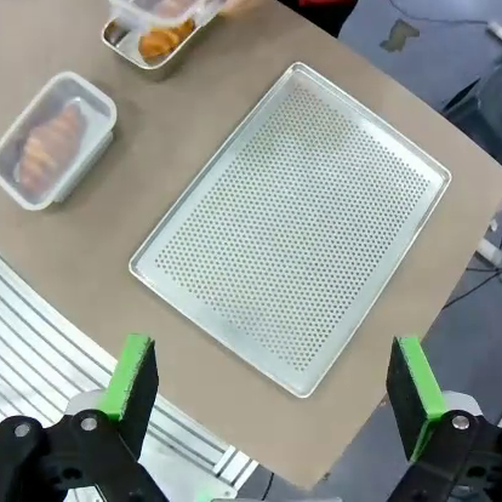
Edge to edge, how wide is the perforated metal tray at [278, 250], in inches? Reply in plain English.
The width across the perforated metal tray at [278, 250] works out to 12.1 in.
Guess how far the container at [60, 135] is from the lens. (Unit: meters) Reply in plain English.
The container at [60, 135] has a depth from the camera of 0.579 m.
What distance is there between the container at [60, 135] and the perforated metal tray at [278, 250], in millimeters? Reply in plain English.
As the crow flies, the container at [60, 135] to the perforated metal tray at [278, 250] is 359 mm.
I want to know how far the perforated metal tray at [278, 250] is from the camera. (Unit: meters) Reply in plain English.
The perforated metal tray at [278, 250] has a depth from the camera of 0.610 m.
